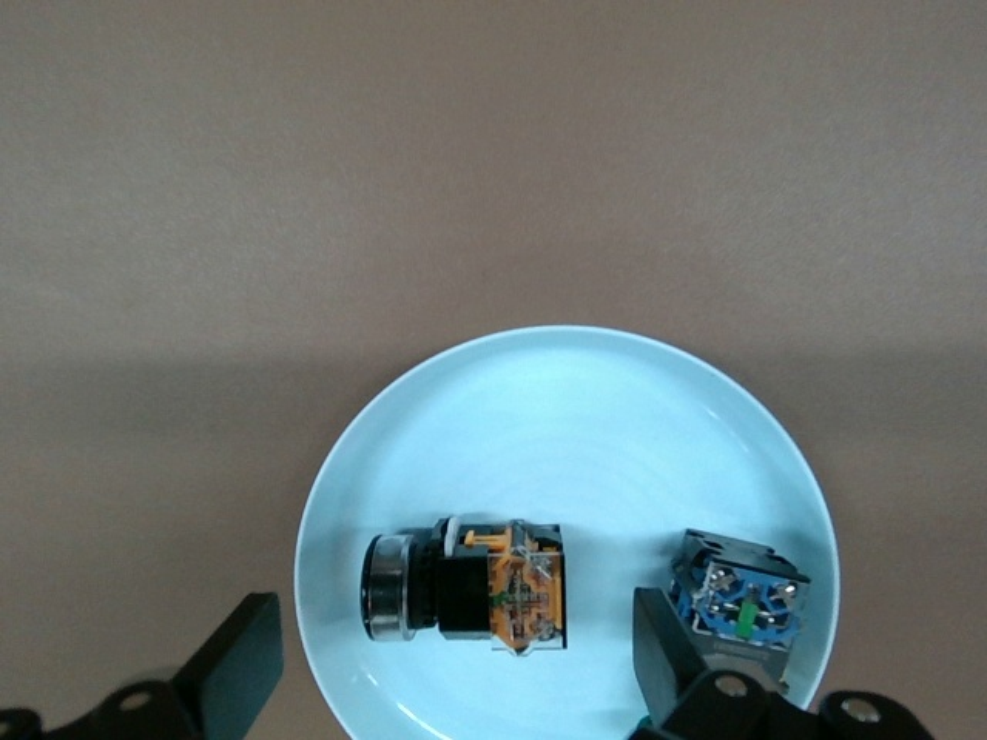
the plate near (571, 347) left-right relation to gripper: Right
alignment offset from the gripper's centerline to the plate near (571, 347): 34 millimetres right and 69 millimetres up
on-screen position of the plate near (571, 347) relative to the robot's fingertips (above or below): Above
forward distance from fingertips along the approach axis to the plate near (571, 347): 40 millimetres
